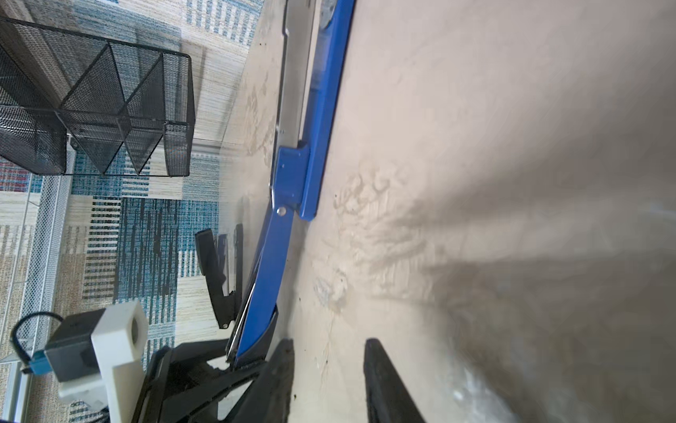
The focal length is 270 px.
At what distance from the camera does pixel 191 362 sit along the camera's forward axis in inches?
9.11

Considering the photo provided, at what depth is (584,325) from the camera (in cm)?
6.7

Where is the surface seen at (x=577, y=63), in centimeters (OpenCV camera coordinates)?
(6.0, -3.5, 6.8)

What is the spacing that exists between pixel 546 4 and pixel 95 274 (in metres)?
0.916

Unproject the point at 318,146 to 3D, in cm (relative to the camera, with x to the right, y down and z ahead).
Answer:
(-1.3, -4.1, 17.6)

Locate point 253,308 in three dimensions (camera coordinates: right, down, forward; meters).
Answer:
(-0.066, 0.070, 0.207)

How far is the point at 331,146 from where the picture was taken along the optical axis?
177 mm

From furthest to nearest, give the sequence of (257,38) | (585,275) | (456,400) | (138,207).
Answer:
(138,207) → (257,38) → (456,400) → (585,275)

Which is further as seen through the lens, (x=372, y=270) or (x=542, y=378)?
(x=372, y=270)

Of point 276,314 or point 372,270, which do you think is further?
point 276,314

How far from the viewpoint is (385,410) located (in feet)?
0.218

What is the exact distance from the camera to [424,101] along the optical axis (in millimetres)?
110

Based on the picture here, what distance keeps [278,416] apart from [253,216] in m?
0.315

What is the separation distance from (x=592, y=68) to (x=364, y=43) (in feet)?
0.360

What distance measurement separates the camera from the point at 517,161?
8.0 cm

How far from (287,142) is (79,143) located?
0.724 meters

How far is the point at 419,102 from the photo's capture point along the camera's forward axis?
0.112m

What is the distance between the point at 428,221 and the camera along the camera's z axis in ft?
0.353

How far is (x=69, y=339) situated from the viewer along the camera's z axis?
0.541 ft

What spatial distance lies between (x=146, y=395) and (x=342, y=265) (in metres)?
0.192

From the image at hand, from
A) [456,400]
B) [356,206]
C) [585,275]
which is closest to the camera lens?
[585,275]

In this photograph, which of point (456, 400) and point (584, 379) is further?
point (456, 400)

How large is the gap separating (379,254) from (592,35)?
3.90 inches
